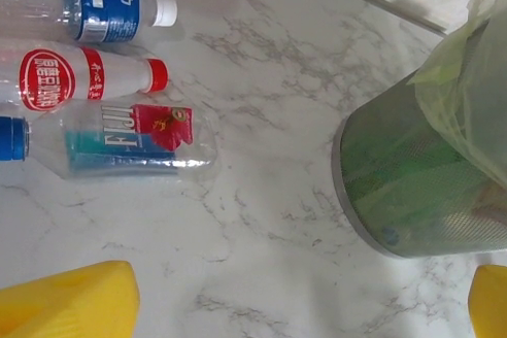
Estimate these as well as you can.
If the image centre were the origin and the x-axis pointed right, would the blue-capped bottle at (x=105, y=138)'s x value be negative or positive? negative
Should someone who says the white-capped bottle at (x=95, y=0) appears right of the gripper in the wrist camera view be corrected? yes
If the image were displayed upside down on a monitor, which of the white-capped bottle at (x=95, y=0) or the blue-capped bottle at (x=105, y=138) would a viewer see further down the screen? the white-capped bottle
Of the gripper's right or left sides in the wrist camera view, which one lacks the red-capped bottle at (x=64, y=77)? right
